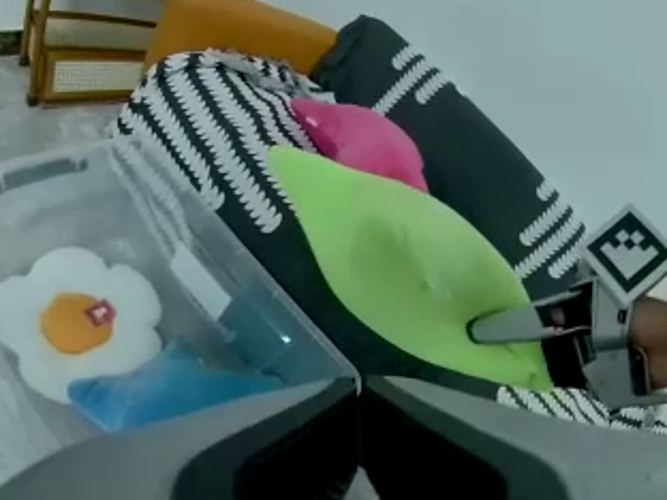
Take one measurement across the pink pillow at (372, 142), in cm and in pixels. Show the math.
Real size ~ 26.2 cm
Edges: (298, 118), (420, 158)
Apparent size = sqrt((420 - 298)**2 + (158 - 118)**2) = 128 px
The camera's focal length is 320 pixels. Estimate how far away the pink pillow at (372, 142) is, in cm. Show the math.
Distance = focal length * real size / apparent size = 320 * 26.2 / 128 = 65.5 cm
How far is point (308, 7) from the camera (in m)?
1.129
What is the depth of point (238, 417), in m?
0.074
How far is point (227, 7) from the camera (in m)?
0.603
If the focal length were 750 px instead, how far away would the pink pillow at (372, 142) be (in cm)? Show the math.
Distance = focal length * real size / apparent size = 750 * 26.2 / 128 = 153.5 cm
